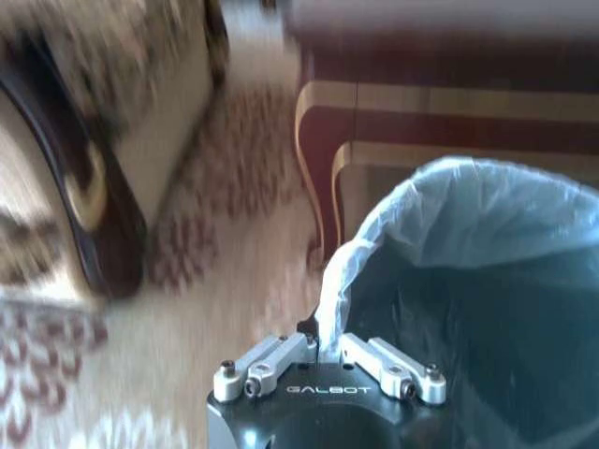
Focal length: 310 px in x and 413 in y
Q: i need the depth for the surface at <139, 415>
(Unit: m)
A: 0.685 m.
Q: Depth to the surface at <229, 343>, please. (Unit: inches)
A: 30.8 in.
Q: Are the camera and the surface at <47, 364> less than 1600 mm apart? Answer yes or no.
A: Yes.
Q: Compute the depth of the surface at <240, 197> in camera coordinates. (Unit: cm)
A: 100.6 cm.
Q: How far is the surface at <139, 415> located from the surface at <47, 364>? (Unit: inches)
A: 11.0 in.
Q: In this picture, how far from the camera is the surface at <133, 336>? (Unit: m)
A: 0.793 m.
